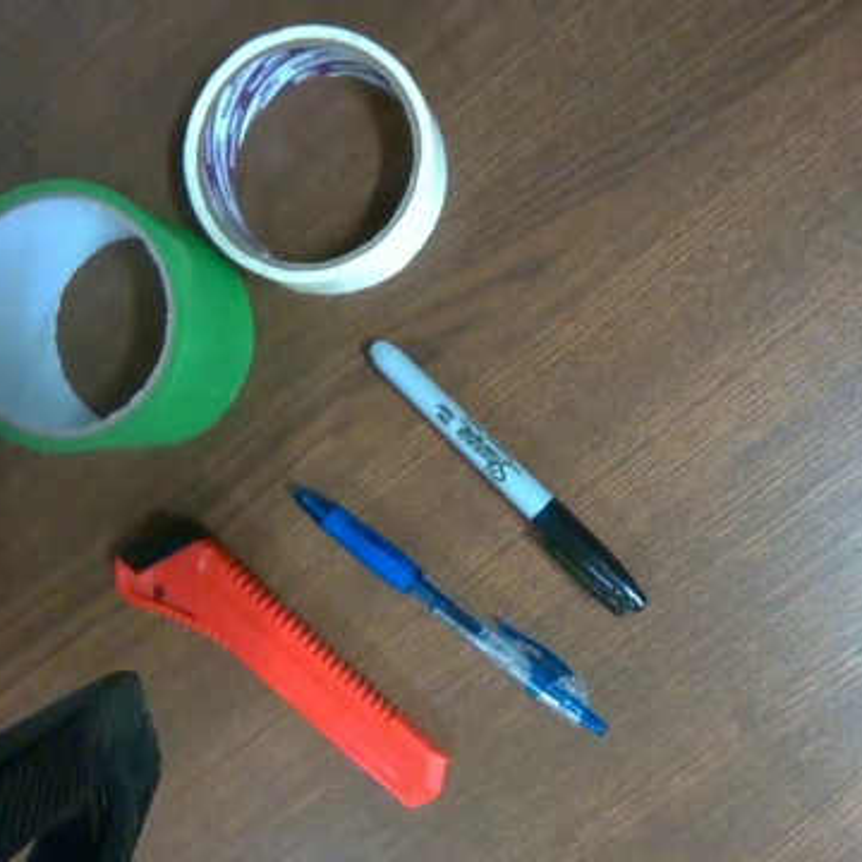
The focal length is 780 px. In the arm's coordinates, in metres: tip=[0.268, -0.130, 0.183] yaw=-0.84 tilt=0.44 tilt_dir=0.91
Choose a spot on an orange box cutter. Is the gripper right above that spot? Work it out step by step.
Orange box cutter: pixel (183, 578)
Spot straight below the gripper: (576, 530)
Error right in the image ≈ -0.144 m
Error up in the image ≈ -0.020 m
Image right, in the arm's axes = (cos(yaw), sin(yaw)) = (cos(-0.84), sin(-0.84)) = (0.667, -0.745)
Image up, in the arm's axes = (-sin(yaw), cos(yaw)) = (0.745, 0.667)
Move = error right × image right + error up × image up = -0.144 × (0.667, -0.745) + (-0.020) × (0.745, 0.667) = (-0.111, 0.094) m
Target = tip + move = (0.268, -0.130) + (-0.111, 0.094) = (0.157, -0.036) m
Length of the move = √((-0.111)² + 0.094²) = 0.145 m
Lined up (within 0.02 m)? 0.145 ≥ 0.02, so no
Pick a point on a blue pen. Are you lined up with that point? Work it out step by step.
Blue pen: pixel (518, 654)
Spot straight below the gripper: (576, 530)
Error right in the image ≈ -0.021 m
Error up in the image ≈ -0.047 m
Image right, in the arm's axes = (cos(yaw), sin(yaw)) = (cos(-0.84), sin(-0.84)) = (0.667, -0.745)
Image up, in the arm's axes = (-sin(yaw), cos(yaw)) = (0.745, 0.667)
Move = error right × image right + error up × image up = -0.021 × (0.667, -0.745) + (-0.047) × (0.745, 0.667) = (-0.049, -0.016) m
Target = tip + move = (0.268, -0.130) + (-0.049, -0.016) = (0.219, -0.146) m
Length of the move = √((-0.049)² + (-0.016)²) = 0.052 m
Lined up (within 0.02 m)? 0.052 ≥ 0.02, so no
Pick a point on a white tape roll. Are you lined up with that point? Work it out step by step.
White tape roll: pixel (293, 56)
Spot straight below the gripper: (576, 530)
Error right in the image ≈ -0.101 m
Error up in the image ≈ 0.170 m
Image right, in the arm's axes = (cos(yaw), sin(yaw)) = (cos(-0.84), sin(-0.84)) = (0.667, -0.745)
Image up, in the arm's axes = (-sin(yaw), cos(yaw)) = (0.745, 0.667)
Move = error right × image right + error up × image up = -0.101 × (0.667, -0.745) + 0.170 × (0.745, 0.667) = (0.059, 0.189) m
Target = tip + move = (0.268, -0.130) + (0.059, 0.189) = (0.327, 0.059) m
Length of the move = √(0.059² + 0.189²) = 0.198 m
Lined up (within 0.02 m)? 0.198 ≥ 0.02, so no
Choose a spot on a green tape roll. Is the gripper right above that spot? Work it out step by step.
Green tape roll: pixel (34, 235)
Spot straight below the gripper: (576, 530)
Error right in the image ≈ -0.190 m
Error up in the image ≈ 0.103 m
Image right, in the arm's axes = (cos(yaw), sin(yaw)) = (cos(-0.84), sin(-0.84)) = (0.667, -0.745)
Image up, in the arm's axes = (-sin(yaw), cos(yaw)) = (0.745, 0.667)
Move = error right × image right + error up × image up = -0.190 × (0.667, -0.745) + 0.103 × (0.745, 0.667) = (-0.050, 0.210) m
Target = tip + move = (0.268, -0.130) + (-0.050, 0.210) = (0.218, 0.080) m
Length of the move = √((-0.050)² + 0.210²) = 0.216 m
Lined up (within 0.02 m)? 0.216 ≥ 0.02, so no
